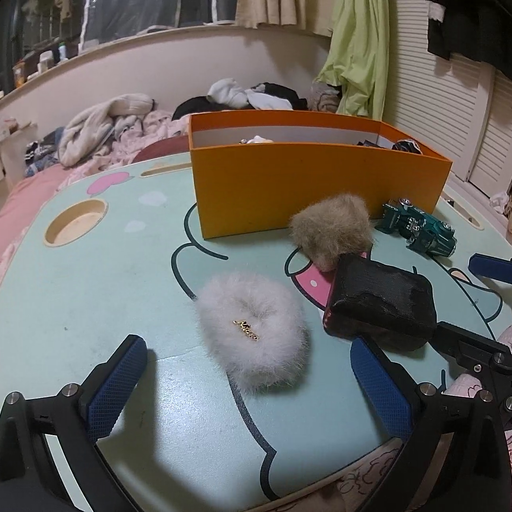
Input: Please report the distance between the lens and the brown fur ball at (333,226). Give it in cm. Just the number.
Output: 11.7
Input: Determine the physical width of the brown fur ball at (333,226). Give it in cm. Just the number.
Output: 3.1
